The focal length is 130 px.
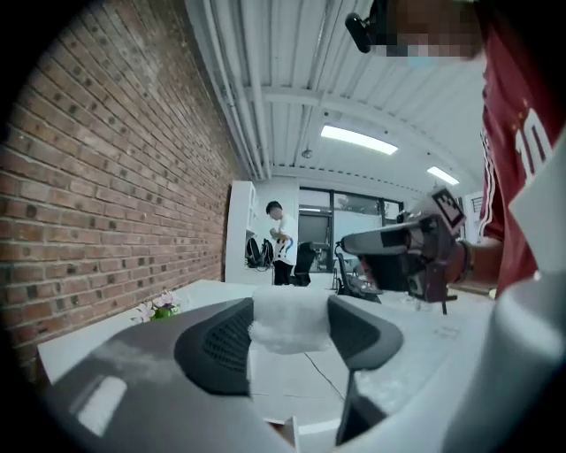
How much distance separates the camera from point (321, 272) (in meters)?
3.083

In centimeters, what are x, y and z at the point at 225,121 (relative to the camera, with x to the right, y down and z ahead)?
(-72.6, -127.9, 126.1)

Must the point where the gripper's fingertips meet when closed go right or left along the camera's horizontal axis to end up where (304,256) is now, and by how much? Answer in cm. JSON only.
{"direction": "right", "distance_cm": 35.4}

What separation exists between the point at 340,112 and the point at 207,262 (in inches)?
96.28

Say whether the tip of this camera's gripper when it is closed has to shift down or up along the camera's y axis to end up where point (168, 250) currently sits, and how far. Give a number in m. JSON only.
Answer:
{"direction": "down", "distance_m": 0.092}

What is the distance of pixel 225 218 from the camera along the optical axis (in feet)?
5.454

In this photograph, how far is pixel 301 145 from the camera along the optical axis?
2.165 metres

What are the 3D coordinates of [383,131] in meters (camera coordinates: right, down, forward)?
(1.493, -1.490, 1.499)

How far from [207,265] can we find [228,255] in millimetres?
347

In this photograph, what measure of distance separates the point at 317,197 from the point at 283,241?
1998 millimetres

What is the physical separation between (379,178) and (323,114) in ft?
7.800

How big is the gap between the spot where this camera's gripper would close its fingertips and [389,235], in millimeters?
127

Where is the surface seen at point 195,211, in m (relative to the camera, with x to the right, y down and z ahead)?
(-0.765, -0.147, 0.993)

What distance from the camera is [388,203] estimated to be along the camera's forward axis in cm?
334.1

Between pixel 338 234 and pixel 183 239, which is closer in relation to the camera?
pixel 183 239

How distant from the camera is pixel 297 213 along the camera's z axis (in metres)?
2.909

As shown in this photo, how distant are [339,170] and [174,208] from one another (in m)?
3.163

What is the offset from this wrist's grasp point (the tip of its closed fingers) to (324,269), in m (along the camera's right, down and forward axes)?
(0.963, 0.988, 3.123)

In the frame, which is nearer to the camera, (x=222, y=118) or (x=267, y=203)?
(x=222, y=118)

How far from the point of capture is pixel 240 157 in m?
2.011

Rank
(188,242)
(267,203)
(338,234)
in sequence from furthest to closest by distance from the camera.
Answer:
(338,234), (267,203), (188,242)

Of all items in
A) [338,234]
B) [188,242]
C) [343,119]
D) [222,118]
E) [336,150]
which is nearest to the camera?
[188,242]

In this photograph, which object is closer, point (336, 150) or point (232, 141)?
point (232, 141)

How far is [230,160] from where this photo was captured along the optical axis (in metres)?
1.628

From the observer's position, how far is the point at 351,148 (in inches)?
81.12

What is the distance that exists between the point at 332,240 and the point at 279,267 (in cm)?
190.0

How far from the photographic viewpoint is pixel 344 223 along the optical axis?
327.2cm
